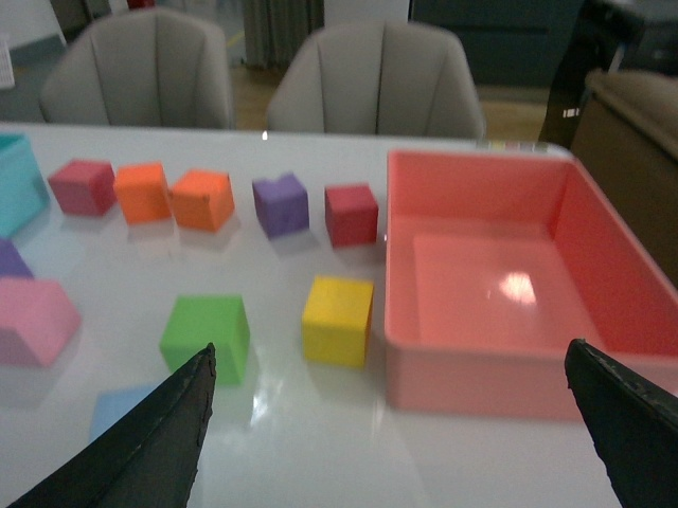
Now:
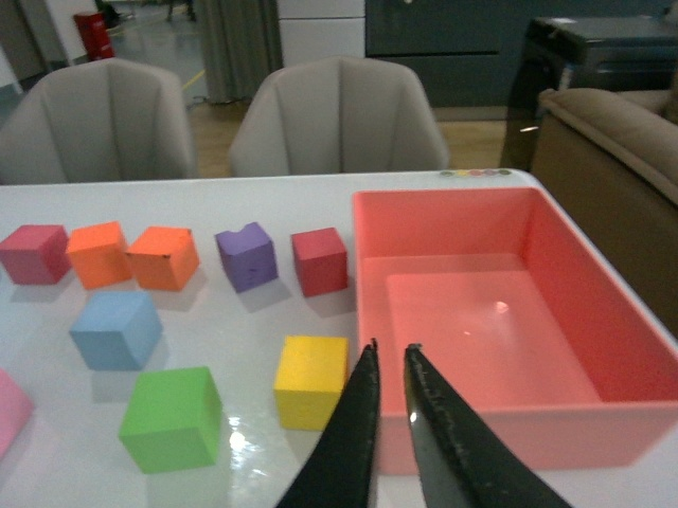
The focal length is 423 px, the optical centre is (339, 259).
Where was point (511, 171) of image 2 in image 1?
[548, 145]
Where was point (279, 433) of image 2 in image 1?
[302, 364]
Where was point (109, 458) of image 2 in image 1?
[147, 371]
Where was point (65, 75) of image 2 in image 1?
[113, 23]
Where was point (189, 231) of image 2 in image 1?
[227, 176]
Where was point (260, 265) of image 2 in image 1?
[293, 214]
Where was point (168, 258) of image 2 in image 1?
[207, 200]
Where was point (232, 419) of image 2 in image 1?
[259, 349]
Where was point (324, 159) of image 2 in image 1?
[360, 120]
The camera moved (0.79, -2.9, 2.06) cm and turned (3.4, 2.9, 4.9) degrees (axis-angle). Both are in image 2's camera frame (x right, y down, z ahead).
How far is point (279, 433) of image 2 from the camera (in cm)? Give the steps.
In image 1: (302, 364)
Lens distortion: small
With the camera's turn undone = (302, 364) rotated by (-3.4, -2.9, -4.9) degrees = (290, 395)
Shift in y = 395 - 433 = -38 px
Pixels from centre = 395 - 259 = 136 px
Depth = (focal length × move down - pixels from centre × move ahead) / shift = (423 × (-2.9) - 136 × 2.06) / (-38) = (-1226.7 - 280.16) / (-38) = -1506.86 / (-38) = 39.7 cm
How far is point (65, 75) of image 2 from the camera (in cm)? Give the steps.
In image 1: (113, 23)
Lens distortion: small
With the camera's turn undone = (113, 23) rotated by (-3.4, -2.9, -4.9) degrees = (73, 69)
Shift in x = 73 - 65 = 8 px, too small to triangulate
Depth by eye ≈ 95.2 cm
